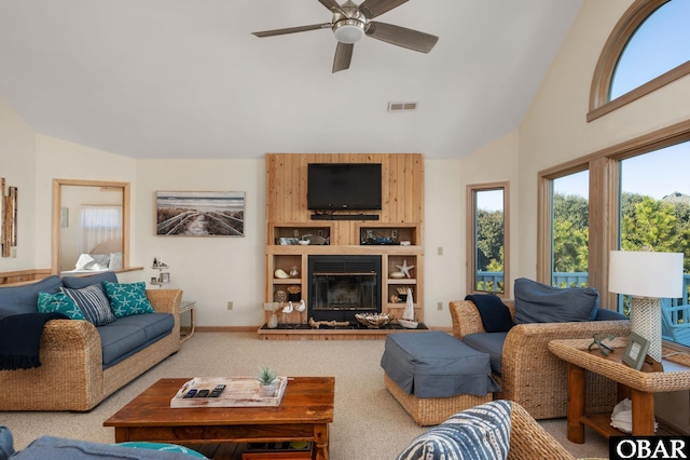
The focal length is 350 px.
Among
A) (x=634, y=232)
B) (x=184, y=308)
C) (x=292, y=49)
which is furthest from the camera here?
(x=184, y=308)

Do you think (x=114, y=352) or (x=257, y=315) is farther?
(x=257, y=315)

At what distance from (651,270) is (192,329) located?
16.0 feet

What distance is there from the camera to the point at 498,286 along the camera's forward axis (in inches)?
191

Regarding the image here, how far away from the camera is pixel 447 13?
10.6ft

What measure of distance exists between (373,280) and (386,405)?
7.35 ft

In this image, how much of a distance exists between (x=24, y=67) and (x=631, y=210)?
580 cm

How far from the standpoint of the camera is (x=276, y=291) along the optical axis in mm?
5066

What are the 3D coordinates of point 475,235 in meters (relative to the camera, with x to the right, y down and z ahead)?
(1.86, 0.08, 5.04)

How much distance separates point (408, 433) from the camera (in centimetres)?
241

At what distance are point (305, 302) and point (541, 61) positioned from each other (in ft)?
13.1

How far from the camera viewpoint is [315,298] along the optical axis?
4.93 m

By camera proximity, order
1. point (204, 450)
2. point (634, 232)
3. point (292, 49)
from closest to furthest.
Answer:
1. point (204, 450)
2. point (634, 232)
3. point (292, 49)

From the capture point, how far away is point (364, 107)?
425 cm

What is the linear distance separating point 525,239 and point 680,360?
8.03ft

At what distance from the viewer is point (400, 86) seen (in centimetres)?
398

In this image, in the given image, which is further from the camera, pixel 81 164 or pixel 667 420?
pixel 81 164

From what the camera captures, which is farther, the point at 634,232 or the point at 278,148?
the point at 278,148

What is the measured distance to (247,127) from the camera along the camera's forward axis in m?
4.52

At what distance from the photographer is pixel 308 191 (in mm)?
4836

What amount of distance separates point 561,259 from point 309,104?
3.34 m

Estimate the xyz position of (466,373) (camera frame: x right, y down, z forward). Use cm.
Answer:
(83, 98, 244)

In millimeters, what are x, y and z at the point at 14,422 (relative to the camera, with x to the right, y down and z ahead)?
(-2404, 1400, 2582)
